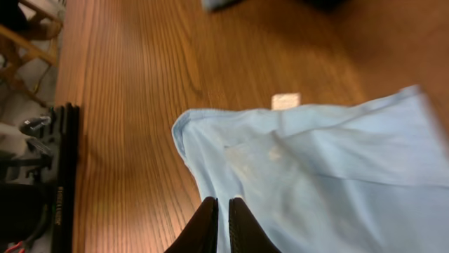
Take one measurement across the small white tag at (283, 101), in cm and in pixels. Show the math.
Physical size ≈ 2.9 cm
Edges: (272, 102), (300, 100)
Size in pixels = √((300 − 272)² + (102 − 100)²) = 28 px
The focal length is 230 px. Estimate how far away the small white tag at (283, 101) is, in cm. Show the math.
Depth = focal length × physical size ÷ size in pixels = 230 × 2.9 ÷ 28 = 23.8 cm
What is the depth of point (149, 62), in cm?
33.7
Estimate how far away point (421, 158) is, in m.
0.16
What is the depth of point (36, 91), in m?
1.58
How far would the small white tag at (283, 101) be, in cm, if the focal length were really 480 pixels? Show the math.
Depth = focal length × physical size ÷ size in pixels = 480 × 2.9 ÷ 28 = 49.7 cm
